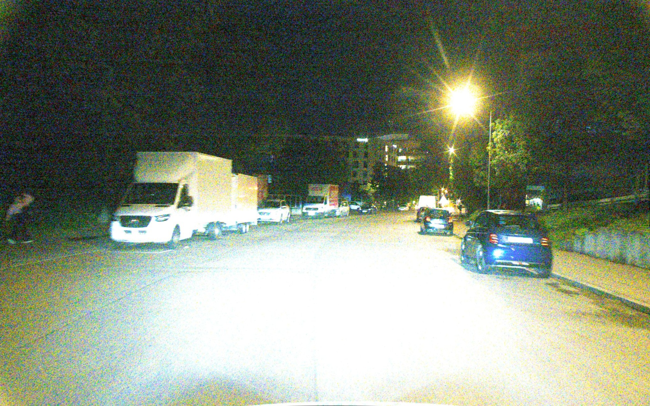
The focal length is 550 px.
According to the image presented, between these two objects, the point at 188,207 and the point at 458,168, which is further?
the point at 458,168

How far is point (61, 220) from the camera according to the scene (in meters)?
21.6

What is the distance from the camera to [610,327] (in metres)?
7.70

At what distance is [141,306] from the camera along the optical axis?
26.3 feet

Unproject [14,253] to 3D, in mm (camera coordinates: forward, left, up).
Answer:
(15334, 8862, -1435)

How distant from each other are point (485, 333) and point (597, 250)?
12.0m

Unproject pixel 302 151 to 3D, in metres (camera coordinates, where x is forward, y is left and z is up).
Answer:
(60.15, 3.09, 5.04)

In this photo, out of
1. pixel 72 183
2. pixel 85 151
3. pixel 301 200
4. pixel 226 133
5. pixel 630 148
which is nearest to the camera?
pixel 72 183

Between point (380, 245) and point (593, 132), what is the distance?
37.4 feet

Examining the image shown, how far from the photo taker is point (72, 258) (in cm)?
1490

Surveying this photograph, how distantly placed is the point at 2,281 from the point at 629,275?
1338 cm

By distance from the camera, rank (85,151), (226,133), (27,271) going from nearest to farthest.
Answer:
(27,271)
(85,151)
(226,133)

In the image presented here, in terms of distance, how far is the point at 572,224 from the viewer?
2474cm

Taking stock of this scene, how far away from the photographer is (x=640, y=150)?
46.0 meters

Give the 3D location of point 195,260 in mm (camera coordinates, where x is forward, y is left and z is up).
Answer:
(14716, 3640, -1547)

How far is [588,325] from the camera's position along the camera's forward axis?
7.72 metres

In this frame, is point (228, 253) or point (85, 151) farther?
point (85, 151)

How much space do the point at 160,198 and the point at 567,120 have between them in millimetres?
18080

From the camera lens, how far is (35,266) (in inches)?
520

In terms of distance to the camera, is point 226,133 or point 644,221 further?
point 226,133

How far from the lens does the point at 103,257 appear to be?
599 inches

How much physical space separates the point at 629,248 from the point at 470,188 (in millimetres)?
43678

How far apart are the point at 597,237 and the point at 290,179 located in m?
44.9
